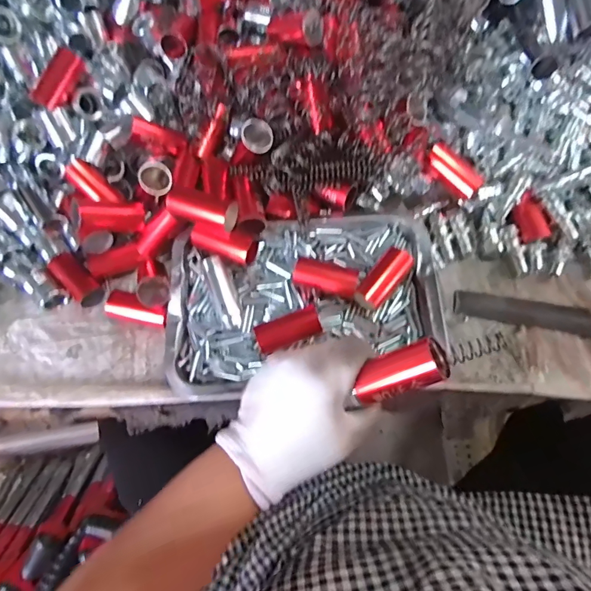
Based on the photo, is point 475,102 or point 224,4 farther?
point 224,4

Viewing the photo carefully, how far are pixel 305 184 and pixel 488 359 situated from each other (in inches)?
9.70

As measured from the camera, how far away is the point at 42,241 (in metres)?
0.431

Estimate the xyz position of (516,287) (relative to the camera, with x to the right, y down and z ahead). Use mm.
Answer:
(230, -8, 425)

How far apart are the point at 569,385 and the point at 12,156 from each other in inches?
23.55

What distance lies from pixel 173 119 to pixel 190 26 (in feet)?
0.403

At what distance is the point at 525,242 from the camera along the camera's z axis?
0.421 m

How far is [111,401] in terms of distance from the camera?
0.384 m

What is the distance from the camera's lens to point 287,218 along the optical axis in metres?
0.422

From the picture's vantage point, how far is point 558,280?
425 millimetres

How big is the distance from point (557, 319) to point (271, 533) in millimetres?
376

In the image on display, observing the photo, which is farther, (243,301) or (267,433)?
(243,301)

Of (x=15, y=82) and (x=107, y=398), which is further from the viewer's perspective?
(x=15, y=82)

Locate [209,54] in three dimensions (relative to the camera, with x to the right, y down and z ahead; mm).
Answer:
(-100, -279, 471)

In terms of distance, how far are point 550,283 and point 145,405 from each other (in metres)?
0.422

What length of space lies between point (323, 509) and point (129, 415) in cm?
24.2

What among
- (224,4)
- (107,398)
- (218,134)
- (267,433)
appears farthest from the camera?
(224,4)

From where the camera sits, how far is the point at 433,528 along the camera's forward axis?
12.95 inches

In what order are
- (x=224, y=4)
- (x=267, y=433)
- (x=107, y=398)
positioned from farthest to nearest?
(x=224, y=4) > (x=107, y=398) > (x=267, y=433)

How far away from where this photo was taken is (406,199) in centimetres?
46.1

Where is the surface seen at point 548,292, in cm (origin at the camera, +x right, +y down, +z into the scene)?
(26.0, -0.3, 41.8)

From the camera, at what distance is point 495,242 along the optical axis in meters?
0.425

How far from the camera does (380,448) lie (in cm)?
92.7
